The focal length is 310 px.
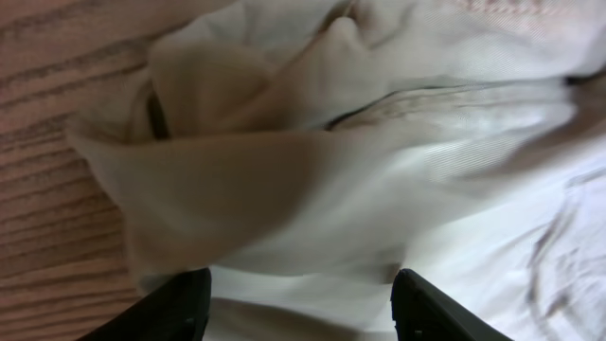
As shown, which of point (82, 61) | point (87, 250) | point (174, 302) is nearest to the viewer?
point (174, 302)

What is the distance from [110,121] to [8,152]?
0.133ft

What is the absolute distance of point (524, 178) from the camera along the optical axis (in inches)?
5.23

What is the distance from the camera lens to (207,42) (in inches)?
4.37

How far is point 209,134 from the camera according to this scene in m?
0.116

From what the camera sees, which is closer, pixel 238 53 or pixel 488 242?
pixel 238 53

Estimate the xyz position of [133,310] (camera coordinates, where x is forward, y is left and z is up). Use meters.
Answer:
(0.063, 0.036, -0.029)

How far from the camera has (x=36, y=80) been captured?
0.361 ft

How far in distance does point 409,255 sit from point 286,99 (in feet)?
0.293

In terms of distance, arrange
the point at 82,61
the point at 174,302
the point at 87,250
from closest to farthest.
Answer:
1. the point at 174,302
2. the point at 82,61
3. the point at 87,250

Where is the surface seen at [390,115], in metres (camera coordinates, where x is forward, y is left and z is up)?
(0.121, -0.034, 0.022)

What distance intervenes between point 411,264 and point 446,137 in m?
0.060

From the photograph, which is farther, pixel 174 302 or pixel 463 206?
pixel 463 206

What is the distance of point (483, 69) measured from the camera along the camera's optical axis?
0.401ft

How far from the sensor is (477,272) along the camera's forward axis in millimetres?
151

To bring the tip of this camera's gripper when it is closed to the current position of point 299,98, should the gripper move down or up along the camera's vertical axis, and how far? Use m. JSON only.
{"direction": "up", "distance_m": 0.061}

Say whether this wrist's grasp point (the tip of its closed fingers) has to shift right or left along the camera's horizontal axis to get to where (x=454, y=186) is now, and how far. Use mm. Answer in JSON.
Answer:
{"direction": "right", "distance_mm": 66}

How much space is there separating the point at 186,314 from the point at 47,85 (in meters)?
0.099

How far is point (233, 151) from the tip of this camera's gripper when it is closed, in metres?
0.052

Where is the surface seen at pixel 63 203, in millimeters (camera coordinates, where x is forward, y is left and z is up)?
(124, 98, -13)

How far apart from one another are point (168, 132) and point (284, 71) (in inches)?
1.95

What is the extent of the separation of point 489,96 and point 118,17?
146mm

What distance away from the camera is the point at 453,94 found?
0.124 meters

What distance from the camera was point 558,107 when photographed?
132 millimetres

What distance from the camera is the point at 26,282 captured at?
0.427ft

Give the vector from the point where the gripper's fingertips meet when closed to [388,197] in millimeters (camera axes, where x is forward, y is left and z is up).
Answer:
(36, -37, 23)

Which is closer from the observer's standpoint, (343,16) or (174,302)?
(174,302)
